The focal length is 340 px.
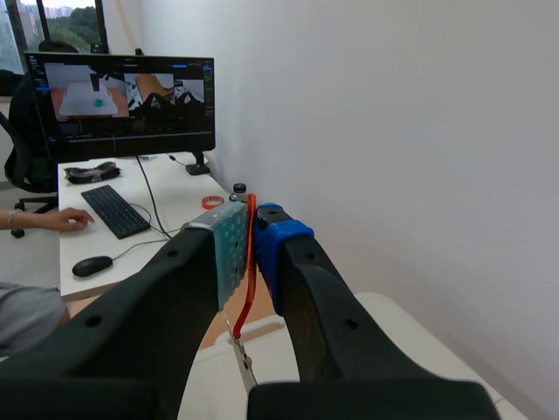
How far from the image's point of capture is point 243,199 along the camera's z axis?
1.05 metres

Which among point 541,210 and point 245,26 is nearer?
point 541,210

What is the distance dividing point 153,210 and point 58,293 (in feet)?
1.38

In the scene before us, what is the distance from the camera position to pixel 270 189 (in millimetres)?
1300

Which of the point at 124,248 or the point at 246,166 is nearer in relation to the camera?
the point at 124,248

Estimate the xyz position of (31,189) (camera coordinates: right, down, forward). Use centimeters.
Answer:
(-176.7, -13.0, 235.4)

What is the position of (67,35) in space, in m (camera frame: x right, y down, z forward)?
(-1.595, -1.272, 2.483)

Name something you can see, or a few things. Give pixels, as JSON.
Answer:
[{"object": "thin orange handle", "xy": [249, 293]}]

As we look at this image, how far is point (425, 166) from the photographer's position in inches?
27.46

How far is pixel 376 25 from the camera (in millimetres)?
734

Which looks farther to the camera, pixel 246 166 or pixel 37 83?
pixel 246 166

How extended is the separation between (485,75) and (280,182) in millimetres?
756

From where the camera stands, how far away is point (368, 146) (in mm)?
824

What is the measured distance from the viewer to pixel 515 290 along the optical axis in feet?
1.93

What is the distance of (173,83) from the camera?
51.21 inches

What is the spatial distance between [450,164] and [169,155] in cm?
155.3

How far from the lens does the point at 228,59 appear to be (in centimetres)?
137.7

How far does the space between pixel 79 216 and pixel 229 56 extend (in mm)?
825
